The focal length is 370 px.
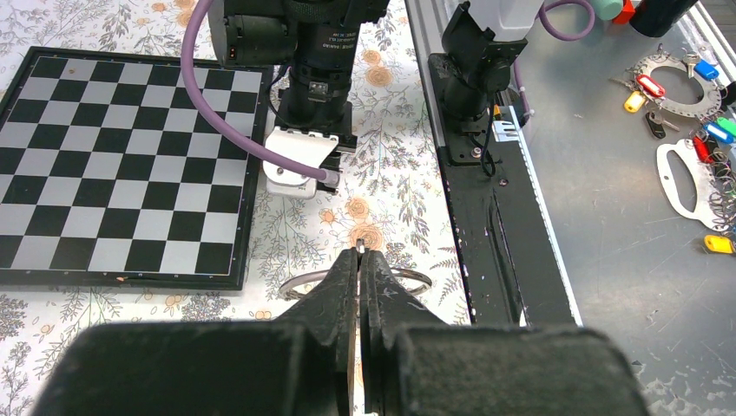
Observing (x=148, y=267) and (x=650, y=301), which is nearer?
(x=148, y=267)

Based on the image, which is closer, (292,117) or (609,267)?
(292,117)

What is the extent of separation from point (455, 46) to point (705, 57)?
54.0 centimetres

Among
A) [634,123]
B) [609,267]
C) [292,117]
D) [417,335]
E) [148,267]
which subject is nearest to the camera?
[417,335]

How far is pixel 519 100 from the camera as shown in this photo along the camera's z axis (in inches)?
22.13

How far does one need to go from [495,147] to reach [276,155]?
34.8 cm

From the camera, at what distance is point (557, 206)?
492mm

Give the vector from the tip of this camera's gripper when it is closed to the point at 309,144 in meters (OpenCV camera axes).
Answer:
(-0.053, -0.080, 0.190)

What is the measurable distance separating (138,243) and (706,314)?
0.666 meters

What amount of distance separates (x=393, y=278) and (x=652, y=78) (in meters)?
0.723

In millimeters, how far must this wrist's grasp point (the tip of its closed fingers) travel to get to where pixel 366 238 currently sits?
299

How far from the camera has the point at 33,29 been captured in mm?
528

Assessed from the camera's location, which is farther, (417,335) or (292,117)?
(292,117)

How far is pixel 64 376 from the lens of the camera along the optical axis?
3.1 centimetres

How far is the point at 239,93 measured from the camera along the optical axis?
0.493 meters

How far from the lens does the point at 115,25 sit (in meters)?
0.546

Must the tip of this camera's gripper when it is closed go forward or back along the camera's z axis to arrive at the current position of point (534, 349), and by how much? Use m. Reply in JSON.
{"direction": "back", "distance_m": 0.117}

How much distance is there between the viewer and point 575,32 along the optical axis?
647 mm

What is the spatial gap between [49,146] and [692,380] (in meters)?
0.782

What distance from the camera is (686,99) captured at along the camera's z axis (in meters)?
0.600

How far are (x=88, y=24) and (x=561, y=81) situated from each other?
72.5 centimetres

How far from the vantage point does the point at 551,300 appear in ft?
1.427

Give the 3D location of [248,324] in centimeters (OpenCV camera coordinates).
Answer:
(-1.1, 1.0, 3.4)

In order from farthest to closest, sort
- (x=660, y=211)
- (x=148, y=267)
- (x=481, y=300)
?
(x=660, y=211) → (x=481, y=300) → (x=148, y=267)

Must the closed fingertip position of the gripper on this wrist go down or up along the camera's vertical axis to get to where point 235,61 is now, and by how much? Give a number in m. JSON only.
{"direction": "up", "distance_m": 0.132}

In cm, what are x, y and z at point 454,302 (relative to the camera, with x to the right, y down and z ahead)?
(9.7, 10.3, 42.6)

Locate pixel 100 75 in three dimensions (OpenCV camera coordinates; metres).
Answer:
(-0.351, -0.178, 0.480)
